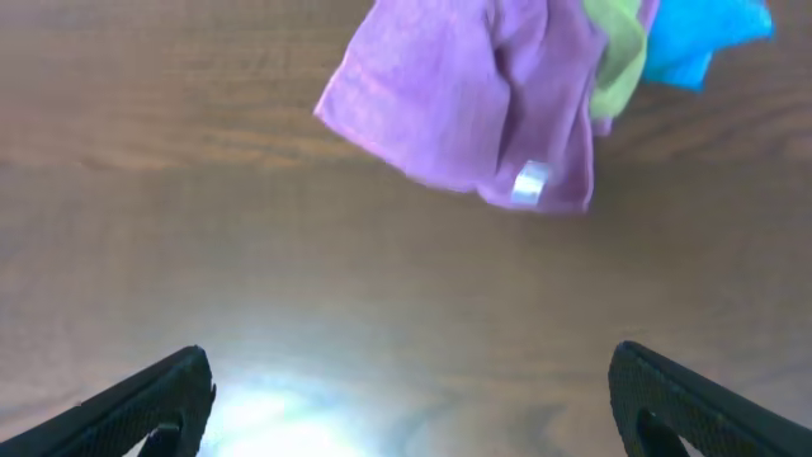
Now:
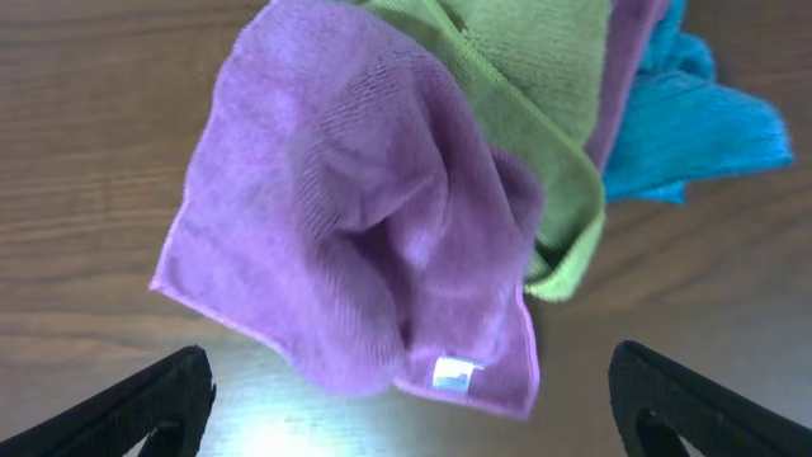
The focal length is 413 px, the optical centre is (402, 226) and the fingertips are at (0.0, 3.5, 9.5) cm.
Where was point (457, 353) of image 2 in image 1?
[536, 158]
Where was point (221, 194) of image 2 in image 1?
[376, 53]
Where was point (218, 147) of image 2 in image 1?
[380, 21]
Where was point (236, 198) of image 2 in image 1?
[388, 55]
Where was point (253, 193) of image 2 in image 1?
[402, 48]
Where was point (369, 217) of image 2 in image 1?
[497, 38]
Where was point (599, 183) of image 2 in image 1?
[642, 34]
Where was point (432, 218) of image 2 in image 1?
[535, 41]
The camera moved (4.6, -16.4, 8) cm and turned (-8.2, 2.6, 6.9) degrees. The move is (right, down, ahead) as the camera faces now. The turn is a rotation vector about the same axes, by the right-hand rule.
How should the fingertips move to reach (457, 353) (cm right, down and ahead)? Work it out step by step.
Same point in image 1: (536, 158)
Lens distortion: small
Without the rotation = (536, 158) rotated by (8.2, -2.6, -6.9) degrees = (507, 82)
Disparity in y = 82 − 353 = -271 px
Pixels from centre = 82 − 226 = -144 px
Depth = (focal length × move down − pixels from centre × move ahead) ÷ disparity = (413 × (-16.4) − (-144) × 8) ÷ (-271) = (-6773.2 − (-1152)) ÷ (-271) = -5621.2 ÷ (-271) = 20.7 cm
Right of the camera = (x − centre x) × depth ÷ focal length = (457 − 402) × 20.7 ÷ 413 = 2.8 cm
Down from the camera = (y − centre y) × depth ÷ focal length = (353 − 226) × 20.7 ÷ 413 = 6.4 cm
Offset = (right, down, depth) − fingertips = (2.8, 6.4, 20.7) − (0.0, 3.5, 9.5) = (2.8, 2.9, 11.2) cm
Between the fingers? no
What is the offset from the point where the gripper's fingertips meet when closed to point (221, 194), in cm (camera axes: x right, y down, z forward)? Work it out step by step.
Same point in image 1: (376, 53)
Lens distortion: small
Without the rotation = (376, 53) rotated by (8.2, -2.6, -6.9) degrees = (328, -16)
Disparity in y = -16 − 194 = -210 px
Pixels from centre = -16 − 226 = -242 px
Depth = (focal length × move down − pixels from centre × move ahead) ÷ disparity = (413 × (-16.4) − (-242) × 8) ÷ (-210) = (-6773.2 − (-1936)) ÷ (-210) = -4837.2 ÷ (-210) = 23.0 cm
Right of the camera = (x − centre x) × depth ÷ focal length = (221 − 402) × 23.0 ÷ 413 = -10.1 cm
Down from the camera = (y − centre y) × depth ÷ focal length = (194 − 226) × 23.0 ÷ 413 = -1.8 cm
Offset = (right, down, depth) − fingertips = (-10.1, -1.8, 23.0) − (0.0, 3.5, 9.5) = (-10.1, -5.3, 13.5) cm
Between the fingers? no
